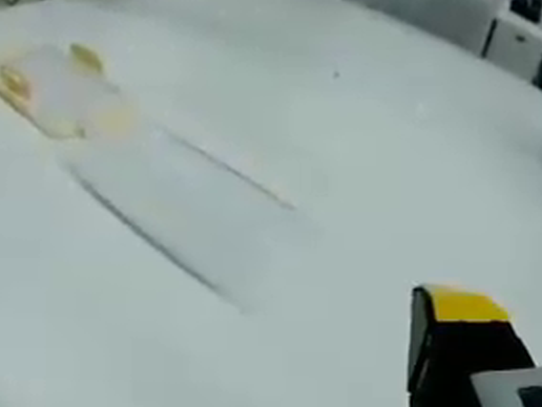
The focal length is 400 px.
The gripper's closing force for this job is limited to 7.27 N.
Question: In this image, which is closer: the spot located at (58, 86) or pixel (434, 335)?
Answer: pixel (434, 335)

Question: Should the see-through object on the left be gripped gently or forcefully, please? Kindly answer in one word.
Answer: Gently

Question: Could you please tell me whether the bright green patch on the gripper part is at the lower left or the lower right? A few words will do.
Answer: Lower right, but it's yellow.

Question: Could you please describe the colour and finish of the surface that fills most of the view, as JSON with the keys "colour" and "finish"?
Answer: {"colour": "white", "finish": "smooth"}

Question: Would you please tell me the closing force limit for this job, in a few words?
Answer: The limit is 7.27 N.

